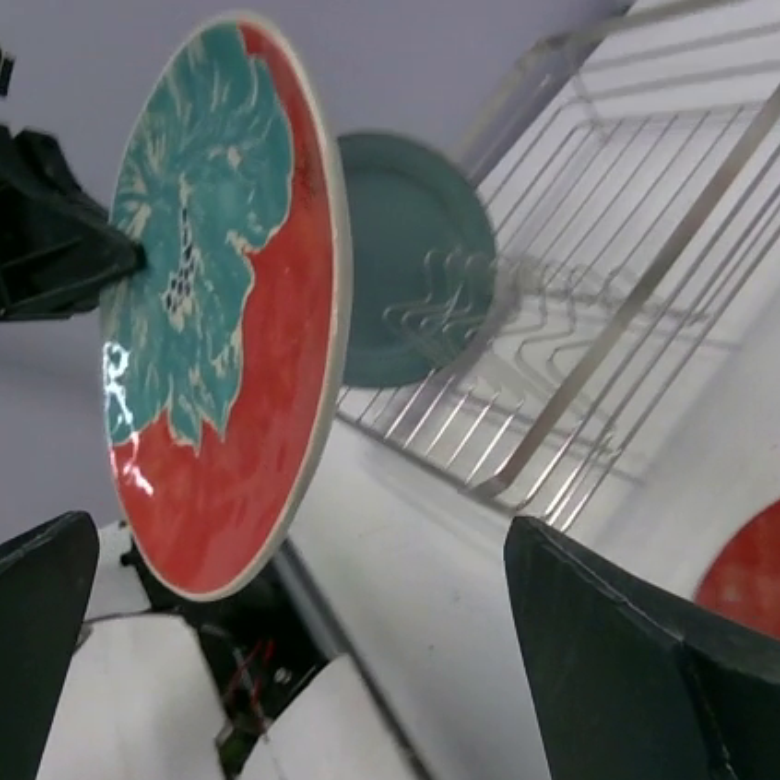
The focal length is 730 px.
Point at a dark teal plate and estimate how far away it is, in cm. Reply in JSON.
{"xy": [417, 212], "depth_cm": 62.7}
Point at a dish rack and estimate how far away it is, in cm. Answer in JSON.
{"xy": [648, 192], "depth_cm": 60.0}
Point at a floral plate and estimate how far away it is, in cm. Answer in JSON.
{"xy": [225, 336], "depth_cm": 26.1}
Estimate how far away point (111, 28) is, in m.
0.688
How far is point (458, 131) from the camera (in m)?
0.843
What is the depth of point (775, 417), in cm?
41.5
